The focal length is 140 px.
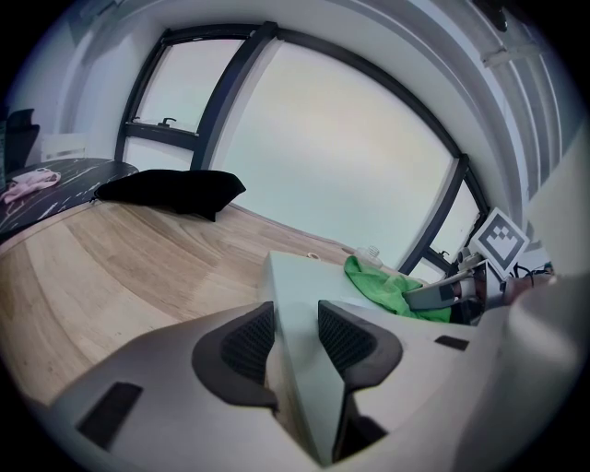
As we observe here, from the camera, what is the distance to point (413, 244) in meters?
0.909

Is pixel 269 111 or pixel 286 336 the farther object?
pixel 269 111

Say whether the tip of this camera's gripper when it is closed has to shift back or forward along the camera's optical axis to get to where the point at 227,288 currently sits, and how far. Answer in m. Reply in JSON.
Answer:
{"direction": "forward", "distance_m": 0.047}

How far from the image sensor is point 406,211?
2.672 ft

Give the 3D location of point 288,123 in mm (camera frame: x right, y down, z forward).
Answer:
(-37, -616, 633)

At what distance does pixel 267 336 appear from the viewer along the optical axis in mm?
94

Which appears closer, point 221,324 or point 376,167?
point 221,324

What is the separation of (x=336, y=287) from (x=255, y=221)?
278mm

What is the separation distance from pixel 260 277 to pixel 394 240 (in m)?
1.058

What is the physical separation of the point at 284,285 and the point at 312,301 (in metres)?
0.035

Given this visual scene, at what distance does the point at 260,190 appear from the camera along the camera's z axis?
0.782 m

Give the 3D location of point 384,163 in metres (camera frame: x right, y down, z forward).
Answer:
(0.545, -0.442, 0.702)

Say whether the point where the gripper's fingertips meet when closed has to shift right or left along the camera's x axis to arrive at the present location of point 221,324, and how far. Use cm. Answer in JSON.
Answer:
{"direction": "left", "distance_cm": 4.9}

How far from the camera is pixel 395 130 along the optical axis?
61.3cm

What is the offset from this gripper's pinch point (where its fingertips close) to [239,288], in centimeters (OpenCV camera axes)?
(-8.0, 1.3, 5.6)

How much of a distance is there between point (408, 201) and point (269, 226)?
0.967m

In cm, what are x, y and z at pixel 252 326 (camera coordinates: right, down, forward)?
(-2.6, 5.6, 7.5)

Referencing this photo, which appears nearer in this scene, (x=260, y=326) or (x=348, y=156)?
(x=260, y=326)

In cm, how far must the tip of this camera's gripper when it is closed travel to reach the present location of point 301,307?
1.4

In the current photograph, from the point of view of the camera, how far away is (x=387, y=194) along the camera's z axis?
777 mm

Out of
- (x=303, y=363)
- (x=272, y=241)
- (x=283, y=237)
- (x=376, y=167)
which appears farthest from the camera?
(x=376, y=167)

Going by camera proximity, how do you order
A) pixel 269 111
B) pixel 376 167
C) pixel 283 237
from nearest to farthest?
1. pixel 283 237
2. pixel 269 111
3. pixel 376 167

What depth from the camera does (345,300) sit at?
130 mm

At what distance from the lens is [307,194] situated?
791 mm

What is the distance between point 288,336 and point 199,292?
11.0cm

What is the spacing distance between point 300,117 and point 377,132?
0.450 metres

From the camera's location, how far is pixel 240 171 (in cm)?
73.6
